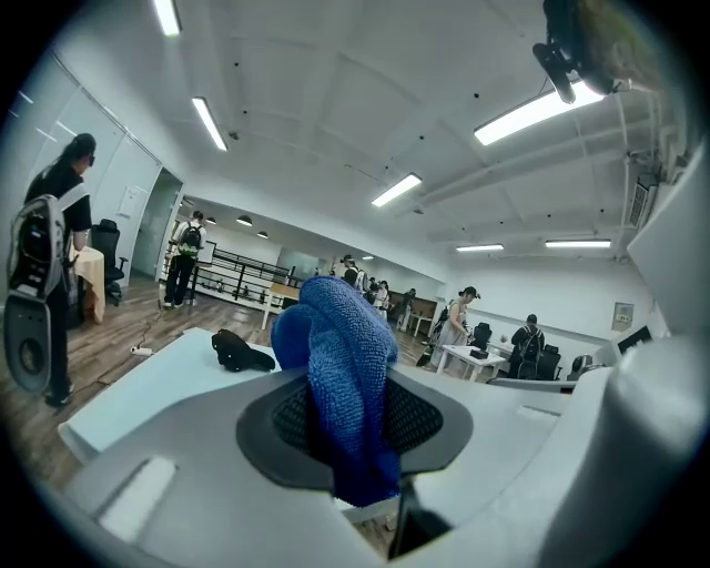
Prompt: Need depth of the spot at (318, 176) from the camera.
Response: It's 3.70 m away.

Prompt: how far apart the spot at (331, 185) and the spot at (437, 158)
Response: Best guess: 2.56 m.

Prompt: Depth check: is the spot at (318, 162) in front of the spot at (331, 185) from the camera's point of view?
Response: yes

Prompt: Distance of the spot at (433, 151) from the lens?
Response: Depth: 2.20 m.

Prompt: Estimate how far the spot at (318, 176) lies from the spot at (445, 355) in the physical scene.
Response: About 4.52 m.

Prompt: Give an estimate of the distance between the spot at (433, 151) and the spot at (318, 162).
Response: It comes to 2.38 m.

